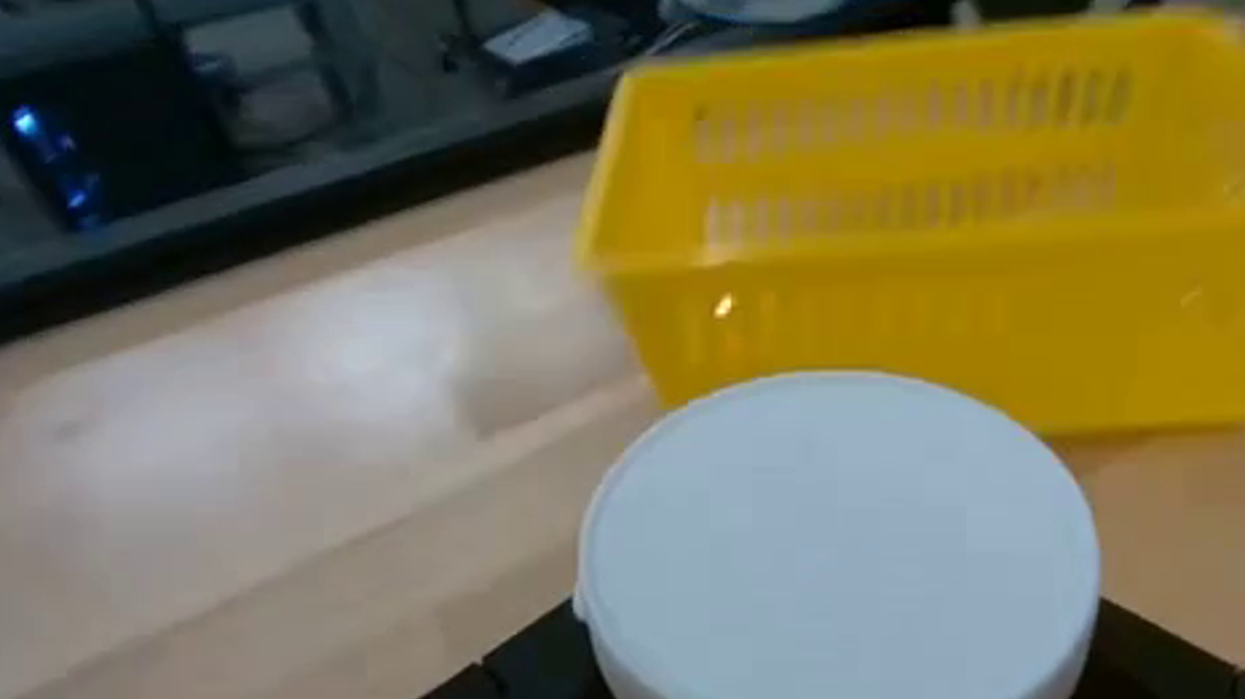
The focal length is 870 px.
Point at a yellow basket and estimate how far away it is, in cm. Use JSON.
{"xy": [1034, 239], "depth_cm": 14.1}
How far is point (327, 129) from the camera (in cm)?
267.0
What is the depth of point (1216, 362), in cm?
16.6
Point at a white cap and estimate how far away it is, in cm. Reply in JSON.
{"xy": [836, 539], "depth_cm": 7.0}
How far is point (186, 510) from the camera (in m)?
0.198
